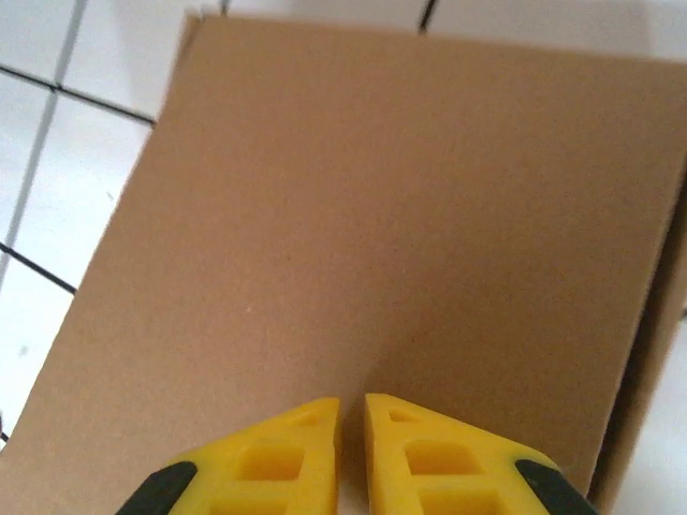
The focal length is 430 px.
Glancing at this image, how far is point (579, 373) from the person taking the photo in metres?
0.083

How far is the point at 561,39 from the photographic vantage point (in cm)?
14.6

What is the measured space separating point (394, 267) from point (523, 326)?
0.030m

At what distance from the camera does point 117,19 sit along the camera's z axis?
0.226 m

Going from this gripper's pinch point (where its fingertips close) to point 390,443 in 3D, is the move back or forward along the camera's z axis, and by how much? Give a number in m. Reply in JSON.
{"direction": "back", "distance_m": 0.025}

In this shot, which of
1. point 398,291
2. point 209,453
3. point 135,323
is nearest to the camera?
point 209,453

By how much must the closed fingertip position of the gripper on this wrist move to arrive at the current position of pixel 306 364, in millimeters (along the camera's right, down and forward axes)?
(-11, -10, 8)

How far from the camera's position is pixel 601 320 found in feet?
0.273

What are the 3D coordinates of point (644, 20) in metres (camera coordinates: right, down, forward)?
(0.098, -0.078, 0.137)

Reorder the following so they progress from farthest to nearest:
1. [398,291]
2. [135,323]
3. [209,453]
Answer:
[135,323], [398,291], [209,453]

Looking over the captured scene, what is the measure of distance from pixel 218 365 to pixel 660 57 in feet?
0.539

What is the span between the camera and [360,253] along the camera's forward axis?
10.2cm

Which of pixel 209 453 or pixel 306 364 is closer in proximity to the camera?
pixel 209 453

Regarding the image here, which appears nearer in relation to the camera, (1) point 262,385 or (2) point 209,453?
(2) point 209,453

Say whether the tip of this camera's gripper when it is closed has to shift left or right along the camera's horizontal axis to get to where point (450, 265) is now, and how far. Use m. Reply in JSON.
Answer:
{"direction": "right", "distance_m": 0.022}

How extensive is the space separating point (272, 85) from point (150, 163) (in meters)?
0.044

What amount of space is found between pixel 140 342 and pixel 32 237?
180 millimetres

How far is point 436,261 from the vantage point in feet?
0.312

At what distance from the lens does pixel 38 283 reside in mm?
240

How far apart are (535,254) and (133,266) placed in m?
0.108

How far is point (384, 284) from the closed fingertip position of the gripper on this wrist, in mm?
31

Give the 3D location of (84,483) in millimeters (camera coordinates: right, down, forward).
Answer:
(-71, 61, 115)

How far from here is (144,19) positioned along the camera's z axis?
218 mm

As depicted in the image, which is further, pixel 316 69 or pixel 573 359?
pixel 316 69

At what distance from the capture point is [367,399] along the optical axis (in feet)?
0.281

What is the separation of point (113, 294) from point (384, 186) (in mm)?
85

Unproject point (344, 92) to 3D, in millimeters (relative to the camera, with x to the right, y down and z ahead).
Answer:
(0, -45, 113)
